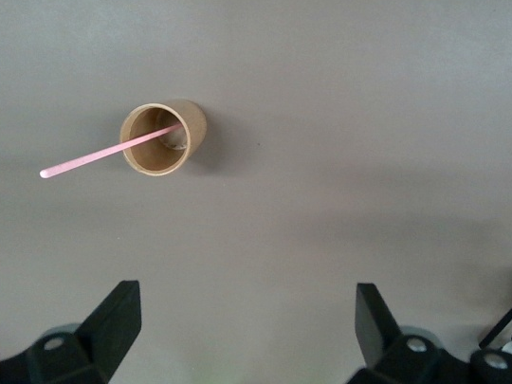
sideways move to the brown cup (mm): left: 139
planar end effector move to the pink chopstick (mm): left: 176 and up: 33
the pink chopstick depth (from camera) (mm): 328
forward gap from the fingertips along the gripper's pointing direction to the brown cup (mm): 313
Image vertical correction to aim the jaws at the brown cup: up
